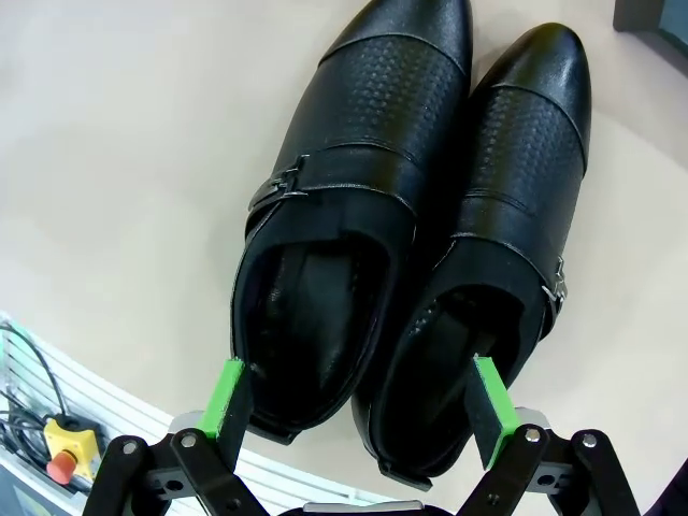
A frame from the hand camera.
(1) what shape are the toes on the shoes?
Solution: The toes taper to a rounded point.
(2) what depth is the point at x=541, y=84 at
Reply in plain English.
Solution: 171 millimeters.
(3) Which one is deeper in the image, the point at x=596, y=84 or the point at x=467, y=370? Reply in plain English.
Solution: The point at x=596, y=84 is deeper.
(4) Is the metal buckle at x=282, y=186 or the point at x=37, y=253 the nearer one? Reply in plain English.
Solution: The metal buckle at x=282, y=186 is nearer.
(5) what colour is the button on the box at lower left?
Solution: The button is red.
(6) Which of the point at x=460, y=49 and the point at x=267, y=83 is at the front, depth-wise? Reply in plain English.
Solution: The point at x=460, y=49 sits closer.
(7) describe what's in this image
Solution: A pair of black buckled shoes with a woven-look texture sits on a pale surface in front of an open two-finger gripper with green-tipped fingers, with a yellow box with a red button and some cables at lower left.
